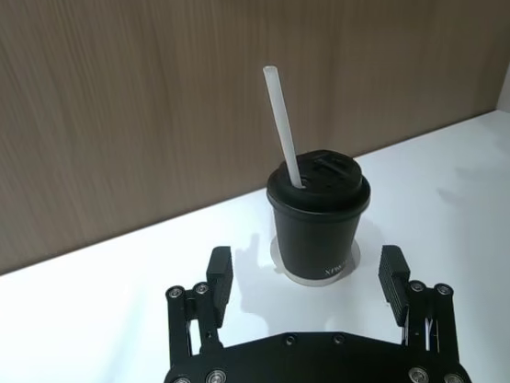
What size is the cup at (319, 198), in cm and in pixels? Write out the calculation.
Actual size ≈ 12.2 cm
Edges: (310, 151), (336, 278)
Size in pixels = √((336 - 310)² + (278 - 151)²) = 130 px
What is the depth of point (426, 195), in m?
0.499
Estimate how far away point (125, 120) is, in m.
0.342
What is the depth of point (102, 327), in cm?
31.1
